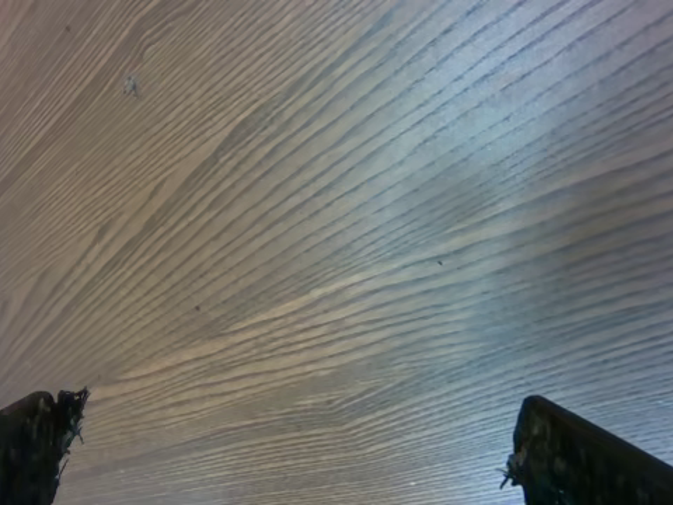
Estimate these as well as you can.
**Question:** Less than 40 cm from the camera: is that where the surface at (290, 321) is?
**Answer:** Yes.

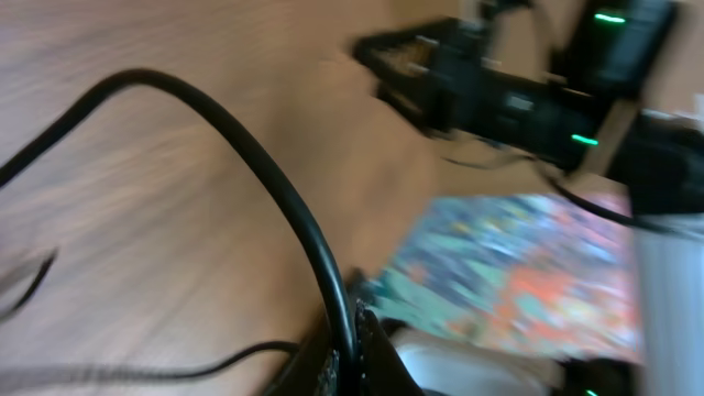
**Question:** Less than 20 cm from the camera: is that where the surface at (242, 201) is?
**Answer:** No.

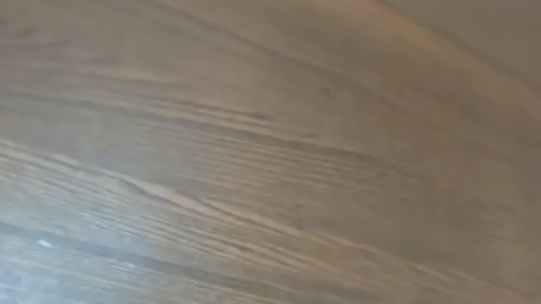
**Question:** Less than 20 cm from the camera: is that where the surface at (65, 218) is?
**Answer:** No.

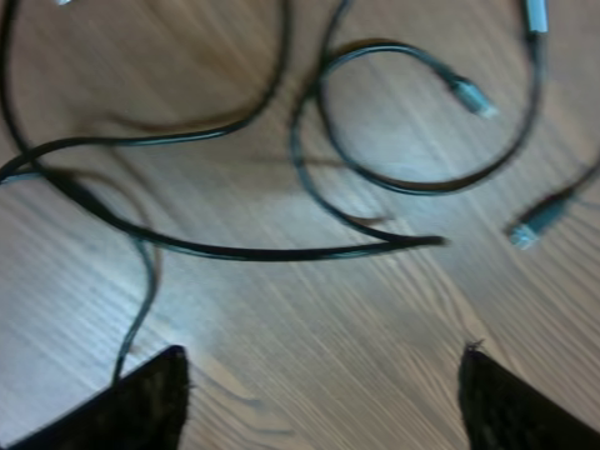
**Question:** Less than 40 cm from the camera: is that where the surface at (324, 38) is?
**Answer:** Yes.

